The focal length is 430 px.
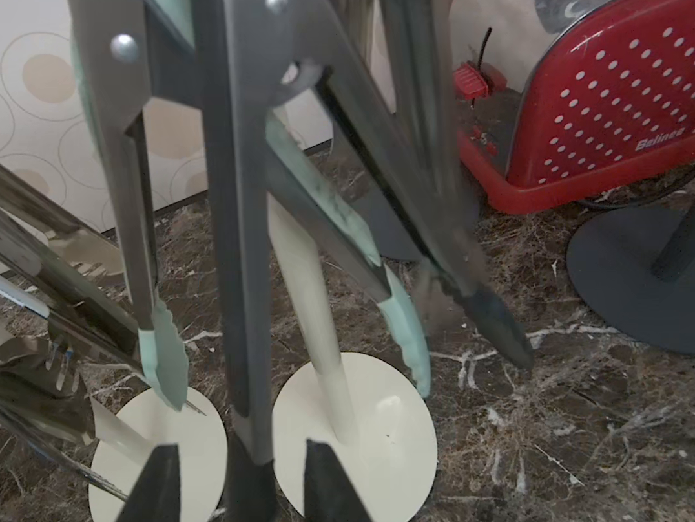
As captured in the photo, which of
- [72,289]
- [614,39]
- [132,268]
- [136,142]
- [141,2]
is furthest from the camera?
[614,39]

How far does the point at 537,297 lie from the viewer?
454mm

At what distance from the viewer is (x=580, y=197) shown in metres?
0.50

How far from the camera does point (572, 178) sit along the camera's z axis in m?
0.48

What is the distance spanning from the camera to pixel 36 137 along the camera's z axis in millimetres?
462

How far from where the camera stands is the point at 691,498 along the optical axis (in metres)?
0.37

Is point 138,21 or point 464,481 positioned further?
point 464,481

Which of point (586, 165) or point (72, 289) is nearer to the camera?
point (72, 289)

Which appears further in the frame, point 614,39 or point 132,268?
point 614,39

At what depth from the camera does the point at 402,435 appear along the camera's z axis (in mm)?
392

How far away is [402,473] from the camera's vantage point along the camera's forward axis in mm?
377

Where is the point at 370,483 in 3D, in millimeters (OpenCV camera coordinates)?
(13, 164, 375)

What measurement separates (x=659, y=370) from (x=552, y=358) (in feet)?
0.23

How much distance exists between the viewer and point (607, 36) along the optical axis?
36.8 cm

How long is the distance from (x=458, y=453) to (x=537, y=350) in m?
0.11

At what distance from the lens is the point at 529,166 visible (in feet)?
1.49

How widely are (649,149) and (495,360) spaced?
9.53 inches

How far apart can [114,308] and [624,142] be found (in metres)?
0.46

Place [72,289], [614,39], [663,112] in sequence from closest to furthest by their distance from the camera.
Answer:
[72,289] → [614,39] → [663,112]

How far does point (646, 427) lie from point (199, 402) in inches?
14.08

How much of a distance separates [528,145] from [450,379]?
0.21m

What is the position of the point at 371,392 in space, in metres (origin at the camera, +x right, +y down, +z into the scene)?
(0.015, 0.108, 0.411)

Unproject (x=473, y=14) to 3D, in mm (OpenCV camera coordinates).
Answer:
(114, -220, 436)
